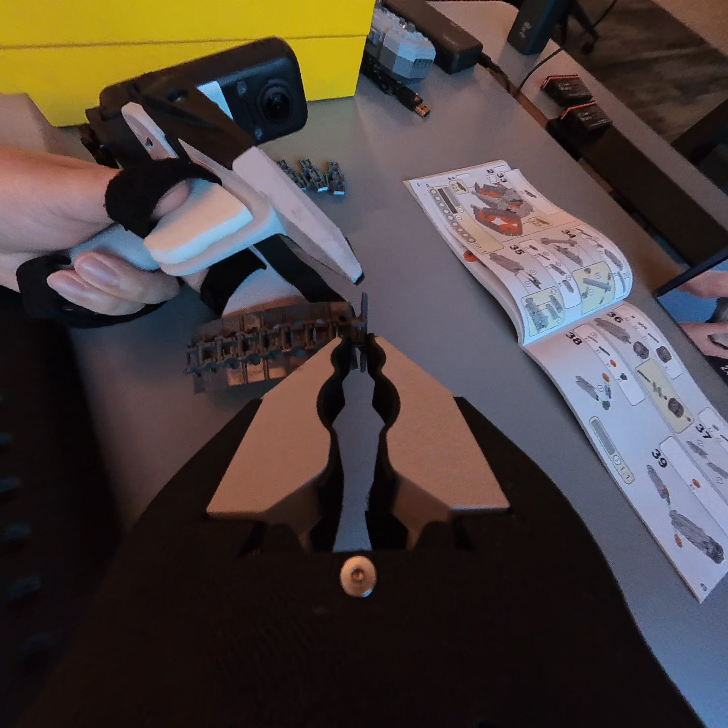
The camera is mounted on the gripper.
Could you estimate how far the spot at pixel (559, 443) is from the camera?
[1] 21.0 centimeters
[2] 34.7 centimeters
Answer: [1] 21.0 centimeters
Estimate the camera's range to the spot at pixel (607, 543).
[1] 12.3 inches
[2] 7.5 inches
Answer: [2] 7.5 inches
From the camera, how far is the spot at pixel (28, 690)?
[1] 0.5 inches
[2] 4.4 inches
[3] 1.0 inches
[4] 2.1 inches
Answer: [2] 4.4 inches
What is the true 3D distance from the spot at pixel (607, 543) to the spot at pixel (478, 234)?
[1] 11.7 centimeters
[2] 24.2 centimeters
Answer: [2] 24.2 centimeters
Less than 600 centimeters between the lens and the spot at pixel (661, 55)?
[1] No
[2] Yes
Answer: [2] Yes
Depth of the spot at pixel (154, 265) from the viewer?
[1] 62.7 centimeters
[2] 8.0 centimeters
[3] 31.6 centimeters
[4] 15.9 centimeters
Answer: [4] 15.9 centimeters
